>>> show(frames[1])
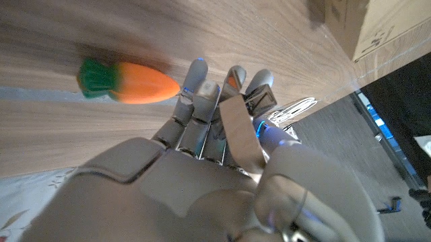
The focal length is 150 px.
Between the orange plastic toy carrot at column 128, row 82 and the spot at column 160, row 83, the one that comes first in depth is the orange plastic toy carrot at column 128, row 82.
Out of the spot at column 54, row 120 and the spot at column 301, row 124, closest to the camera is the spot at column 54, row 120.
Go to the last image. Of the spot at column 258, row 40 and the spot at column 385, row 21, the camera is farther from the spot at column 258, row 40.
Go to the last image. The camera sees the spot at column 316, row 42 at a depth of 23.9 centimetres.
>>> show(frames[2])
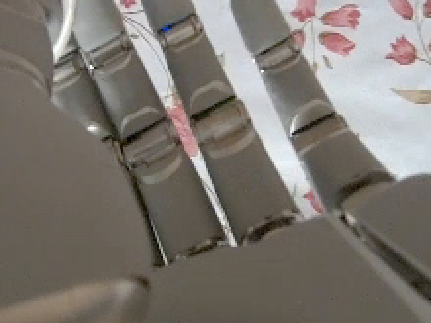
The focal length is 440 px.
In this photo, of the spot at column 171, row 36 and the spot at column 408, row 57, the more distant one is the spot at column 408, row 57.
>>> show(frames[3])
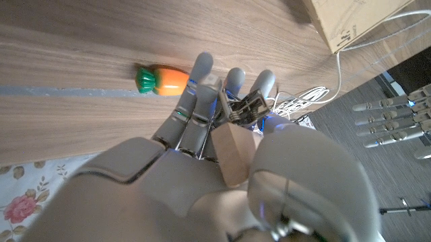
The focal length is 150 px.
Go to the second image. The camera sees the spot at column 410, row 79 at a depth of 33.4 centimetres.
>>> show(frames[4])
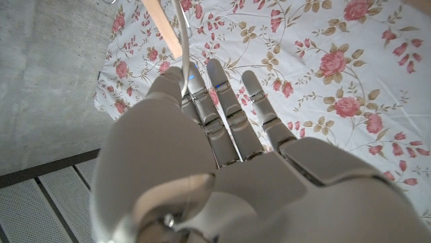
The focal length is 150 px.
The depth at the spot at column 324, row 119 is 40.2 centimetres.
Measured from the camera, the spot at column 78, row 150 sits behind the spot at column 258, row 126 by 74.2 centimetres.
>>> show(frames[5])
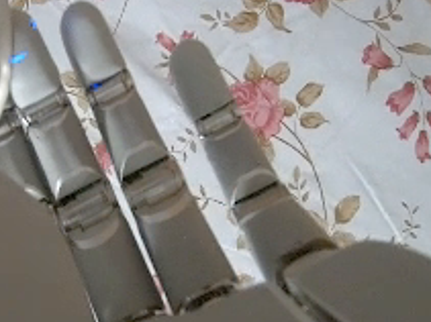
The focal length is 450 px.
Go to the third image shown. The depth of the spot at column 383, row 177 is 146.6 centimetres.
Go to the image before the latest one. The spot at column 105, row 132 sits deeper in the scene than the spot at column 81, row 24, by 55.3 centimetres.
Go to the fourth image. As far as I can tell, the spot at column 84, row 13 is 72.7 centimetres from the camera.
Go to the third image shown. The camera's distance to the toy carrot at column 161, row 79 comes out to 21.1 centimetres.
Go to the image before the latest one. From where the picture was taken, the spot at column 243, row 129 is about 12.2 centimetres away.
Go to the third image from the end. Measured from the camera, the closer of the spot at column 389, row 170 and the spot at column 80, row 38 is the spot at column 80, row 38.
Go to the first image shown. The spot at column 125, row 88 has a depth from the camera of 13.8 centimetres.
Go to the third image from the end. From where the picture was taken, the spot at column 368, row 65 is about 51.9 centimetres away.
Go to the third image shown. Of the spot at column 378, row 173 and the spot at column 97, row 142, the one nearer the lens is the spot at column 97, row 142.
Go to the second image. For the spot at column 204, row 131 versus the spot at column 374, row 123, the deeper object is the spot at column 374, row 123.
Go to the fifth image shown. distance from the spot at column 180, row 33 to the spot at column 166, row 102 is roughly 6.0 centimetres
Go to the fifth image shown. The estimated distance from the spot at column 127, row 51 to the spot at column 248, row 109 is 12.1 centimetres.
